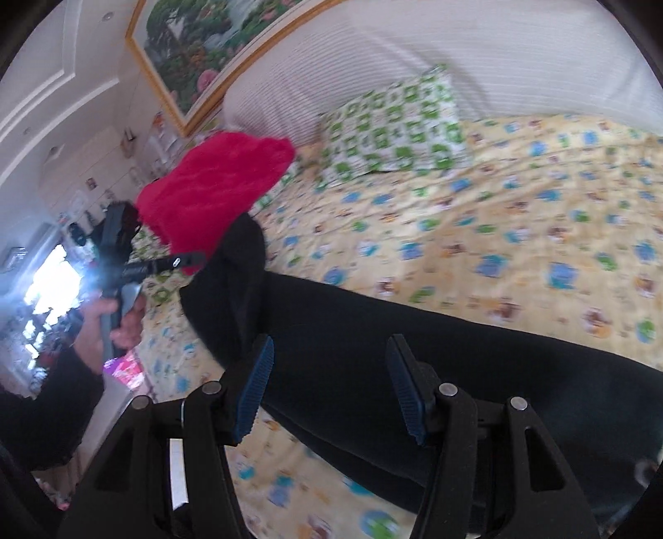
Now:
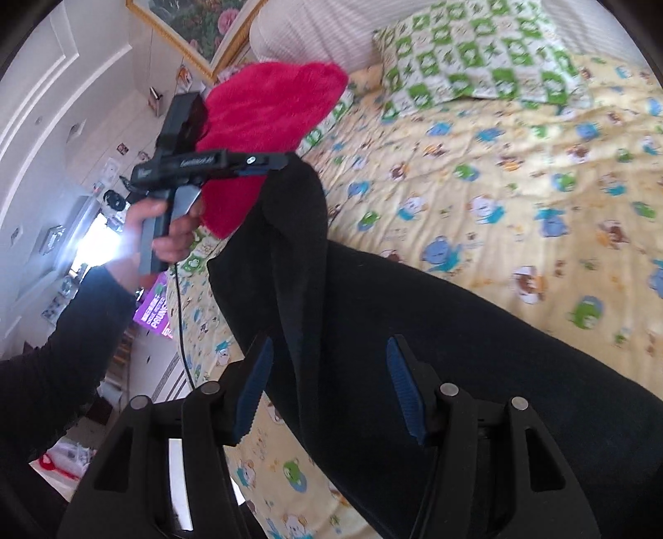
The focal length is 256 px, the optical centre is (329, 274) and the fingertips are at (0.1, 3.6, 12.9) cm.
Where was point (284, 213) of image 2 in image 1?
[239, 254]
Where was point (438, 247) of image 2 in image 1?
[333, 273]
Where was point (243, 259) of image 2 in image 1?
[208, 286]
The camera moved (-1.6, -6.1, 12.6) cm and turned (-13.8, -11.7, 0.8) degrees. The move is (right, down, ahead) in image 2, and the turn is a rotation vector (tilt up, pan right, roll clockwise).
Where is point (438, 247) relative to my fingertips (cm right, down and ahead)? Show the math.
In image 1: (333, 273)
Lens distortion: too large to triangulate
Depth by eye: about 19.6 cm
Right of the camera: about 9.0 cm
Down from the camera: about -2.2 cm
From the fingertips = (right, down, depth) - fingertips = (9.0, -2.2, 19.6) - (0.1, 3.6, 12.9) = (8.9, -5.8, 6.7) cm
Would the fingertips close on that exact spot? no
